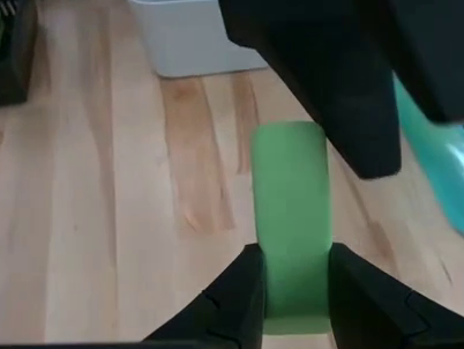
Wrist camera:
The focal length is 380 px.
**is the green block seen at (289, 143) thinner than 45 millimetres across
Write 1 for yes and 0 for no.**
1

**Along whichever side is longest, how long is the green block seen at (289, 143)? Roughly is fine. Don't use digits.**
Fifty-nine millimetres

